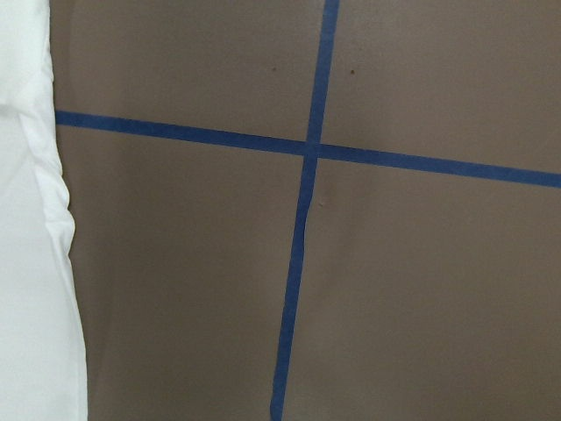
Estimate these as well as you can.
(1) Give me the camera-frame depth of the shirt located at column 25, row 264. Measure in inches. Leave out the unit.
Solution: 11.2
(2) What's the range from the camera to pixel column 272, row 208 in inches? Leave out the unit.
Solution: 11.4
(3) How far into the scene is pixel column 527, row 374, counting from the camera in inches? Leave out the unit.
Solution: 11.9
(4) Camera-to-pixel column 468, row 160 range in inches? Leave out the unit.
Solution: 11.4
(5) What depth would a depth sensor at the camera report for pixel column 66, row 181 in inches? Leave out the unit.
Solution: 11.2
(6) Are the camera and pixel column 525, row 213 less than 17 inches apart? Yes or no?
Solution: Yes
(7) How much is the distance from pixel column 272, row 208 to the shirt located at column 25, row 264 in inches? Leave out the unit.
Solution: 7.0
